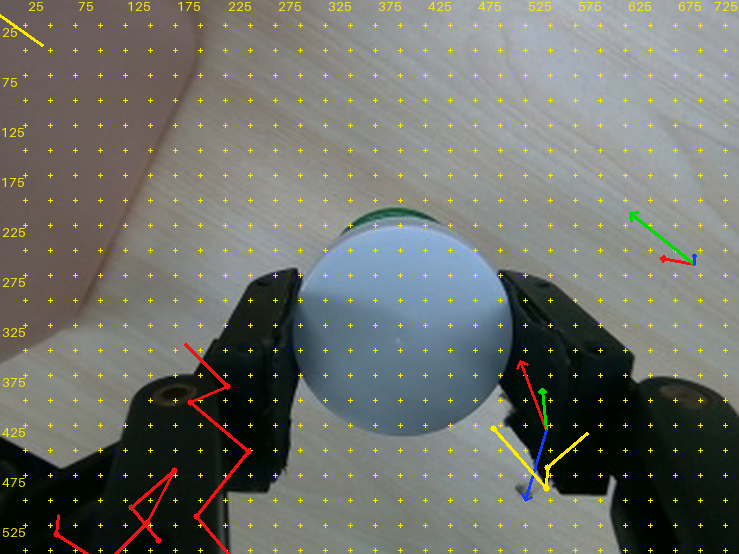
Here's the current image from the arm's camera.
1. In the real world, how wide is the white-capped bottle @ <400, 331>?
Looks like 39 millimetres.
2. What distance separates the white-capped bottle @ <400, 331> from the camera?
Close to 89 millimetres.
